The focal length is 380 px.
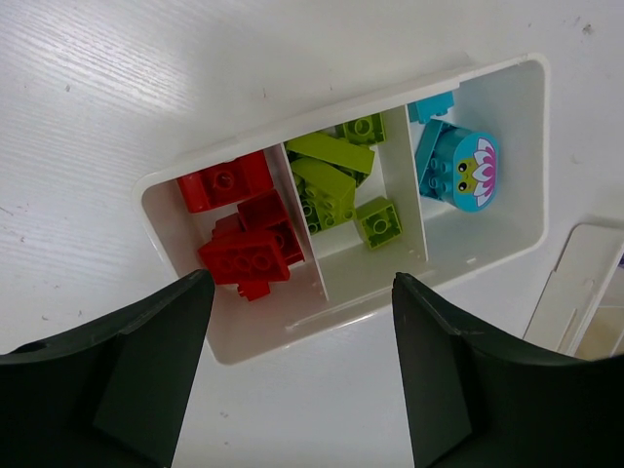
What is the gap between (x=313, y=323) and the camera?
275 mm

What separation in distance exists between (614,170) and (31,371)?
51.4 centimetres

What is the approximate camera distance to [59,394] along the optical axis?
6.5 centimetres

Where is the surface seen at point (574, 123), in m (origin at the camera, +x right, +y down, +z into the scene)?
(0.257, -0.112, 0.370)

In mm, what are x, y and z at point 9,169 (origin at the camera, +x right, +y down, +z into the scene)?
(-209, -47, 262)

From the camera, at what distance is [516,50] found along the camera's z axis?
32.6 centimetres

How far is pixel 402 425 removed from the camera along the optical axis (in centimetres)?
46.3

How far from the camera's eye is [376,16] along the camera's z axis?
287 millimetres

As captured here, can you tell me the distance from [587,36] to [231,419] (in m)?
0.498

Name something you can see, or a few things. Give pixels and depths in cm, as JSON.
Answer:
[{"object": "three-compartment tray", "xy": [487, 245], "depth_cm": 30.7}]

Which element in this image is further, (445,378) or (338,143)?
(338,143)

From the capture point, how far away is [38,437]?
0.210 ft

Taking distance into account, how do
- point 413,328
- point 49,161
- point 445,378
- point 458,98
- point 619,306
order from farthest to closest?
point 619,306 → point 458,98 → point 49,161 → point 413,328 → point 445,378

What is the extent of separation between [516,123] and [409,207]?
0.095 meters

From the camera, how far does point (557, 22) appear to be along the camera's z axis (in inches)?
12.89

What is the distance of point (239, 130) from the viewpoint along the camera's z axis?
0.292 m

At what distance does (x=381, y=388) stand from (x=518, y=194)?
26.1 cm

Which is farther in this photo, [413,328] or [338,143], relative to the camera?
[338,143]
